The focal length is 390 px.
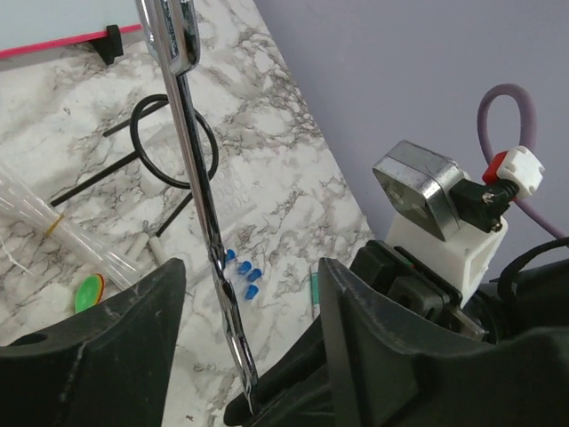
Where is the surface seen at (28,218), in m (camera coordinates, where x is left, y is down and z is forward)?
(0.217, 0.004, 0.317)

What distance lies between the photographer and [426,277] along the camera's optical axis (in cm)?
20.2

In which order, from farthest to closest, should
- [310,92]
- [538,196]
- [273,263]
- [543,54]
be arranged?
1. [310,92]
2. [538,196]
3. [543,54]
4. [273,263]

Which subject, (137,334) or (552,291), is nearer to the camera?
(137,334)

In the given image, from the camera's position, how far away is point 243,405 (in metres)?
0.198

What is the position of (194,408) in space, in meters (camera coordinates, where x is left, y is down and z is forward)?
(0.091, 0.197, 0.381)

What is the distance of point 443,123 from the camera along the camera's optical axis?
0.675m

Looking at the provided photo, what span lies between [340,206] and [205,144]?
1.016ft

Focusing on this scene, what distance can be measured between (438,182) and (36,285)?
31.4cm

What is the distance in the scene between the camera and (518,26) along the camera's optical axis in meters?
0.576

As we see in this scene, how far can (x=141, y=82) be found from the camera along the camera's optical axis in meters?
0.457

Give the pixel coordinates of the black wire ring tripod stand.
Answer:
(158, 142)

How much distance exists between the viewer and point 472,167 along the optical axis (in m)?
0.677

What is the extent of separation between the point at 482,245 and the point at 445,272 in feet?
0.072

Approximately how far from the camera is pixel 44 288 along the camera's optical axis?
0.312 m

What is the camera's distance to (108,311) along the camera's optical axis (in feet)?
0.292

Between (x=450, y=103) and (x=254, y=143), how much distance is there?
1.125 feet

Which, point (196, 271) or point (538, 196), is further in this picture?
point (538, 196)
